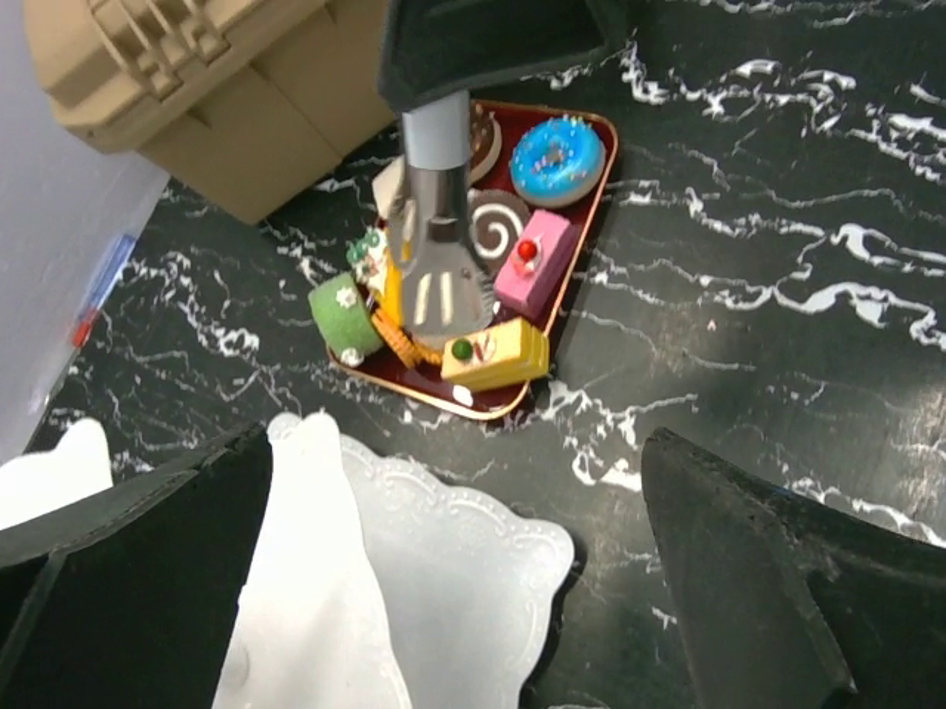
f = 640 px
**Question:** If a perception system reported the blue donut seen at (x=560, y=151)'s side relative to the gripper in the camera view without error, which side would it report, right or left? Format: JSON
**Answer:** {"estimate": "right"}

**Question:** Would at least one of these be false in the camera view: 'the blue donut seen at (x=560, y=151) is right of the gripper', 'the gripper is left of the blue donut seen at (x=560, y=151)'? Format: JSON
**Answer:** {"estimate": "no"}

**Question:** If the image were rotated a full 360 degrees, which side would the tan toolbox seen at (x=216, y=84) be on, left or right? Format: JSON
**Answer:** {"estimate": "left"}

